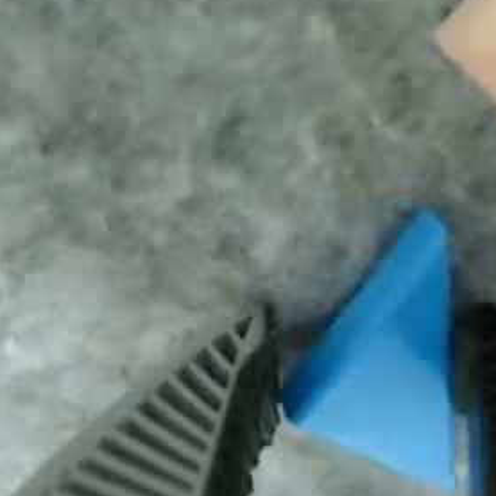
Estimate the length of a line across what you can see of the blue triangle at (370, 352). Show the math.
Physical span ~ 2.0 cm
Endpoints: (304, 354), (451, 351)
Span in the image = sqrt((451 - 304)**2 + (354 - 351)**2) = 147 px
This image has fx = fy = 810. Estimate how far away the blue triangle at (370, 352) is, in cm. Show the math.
Distance = focal length * physical span / span in the image = 810 * 2.0 / 147 = 11.0 cm
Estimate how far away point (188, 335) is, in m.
0.115
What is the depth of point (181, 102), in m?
0.101
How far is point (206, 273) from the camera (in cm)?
11.1
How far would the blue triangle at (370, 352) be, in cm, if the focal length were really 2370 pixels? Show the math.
Distance = focal length * physical span / span in the image = 2370 * 2.0 / 147 = 32.2 cm
